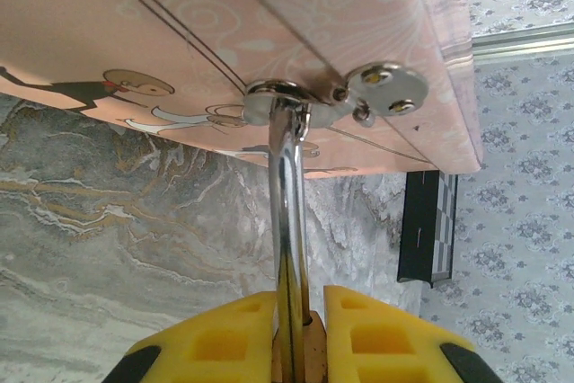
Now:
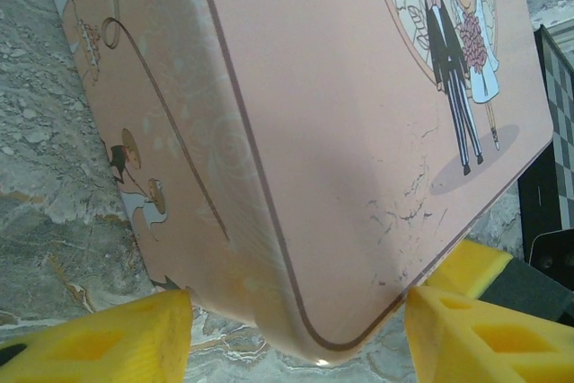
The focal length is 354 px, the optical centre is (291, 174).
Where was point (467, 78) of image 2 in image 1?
out of view
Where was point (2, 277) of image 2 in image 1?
out of view
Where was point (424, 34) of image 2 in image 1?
out of view
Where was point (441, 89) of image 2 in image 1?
out of view
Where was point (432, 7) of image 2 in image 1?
out of view
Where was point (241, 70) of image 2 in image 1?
out of view
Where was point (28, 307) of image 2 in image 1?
out of view
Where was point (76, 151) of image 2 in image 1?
out of view
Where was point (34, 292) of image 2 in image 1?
out of view
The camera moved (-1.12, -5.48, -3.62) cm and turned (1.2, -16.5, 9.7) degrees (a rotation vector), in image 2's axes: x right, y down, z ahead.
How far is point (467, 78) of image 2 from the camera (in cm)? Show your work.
Match in image 1: out of view, so can't triangulate
Depth ≈ 13.9 cm
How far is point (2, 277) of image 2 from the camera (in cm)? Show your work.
Match in image 1: out of view, so can't triangulate
Depth ≈ 10.4 cm
